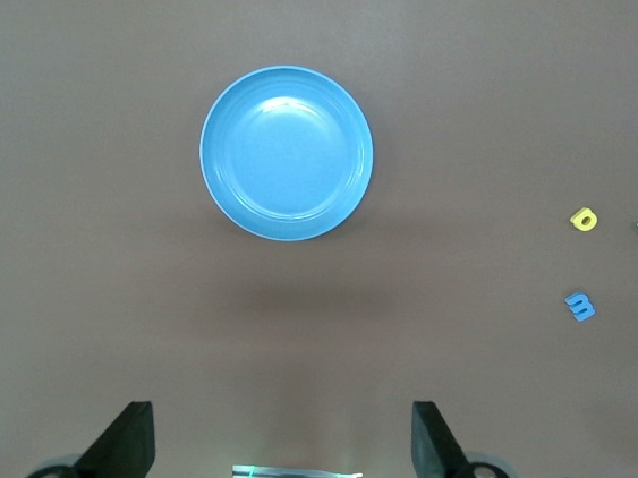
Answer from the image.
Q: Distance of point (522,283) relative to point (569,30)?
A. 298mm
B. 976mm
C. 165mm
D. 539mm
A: A
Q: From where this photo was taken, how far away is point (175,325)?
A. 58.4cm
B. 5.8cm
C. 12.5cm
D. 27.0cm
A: A
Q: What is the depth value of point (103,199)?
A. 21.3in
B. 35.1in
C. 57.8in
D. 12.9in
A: A
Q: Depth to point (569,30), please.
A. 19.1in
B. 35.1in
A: A
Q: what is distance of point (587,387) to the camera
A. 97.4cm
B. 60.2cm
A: B
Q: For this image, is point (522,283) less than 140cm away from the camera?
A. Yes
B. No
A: A
